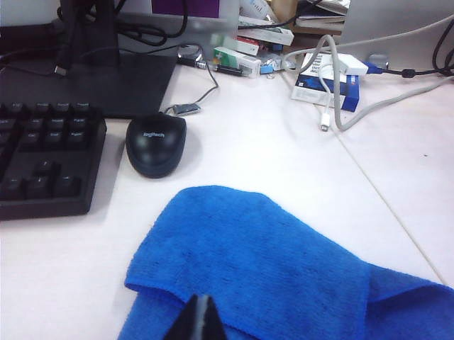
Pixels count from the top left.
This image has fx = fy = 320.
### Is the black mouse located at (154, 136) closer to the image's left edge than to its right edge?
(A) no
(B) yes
(B) yes

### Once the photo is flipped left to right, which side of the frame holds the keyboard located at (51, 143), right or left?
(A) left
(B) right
(B) right

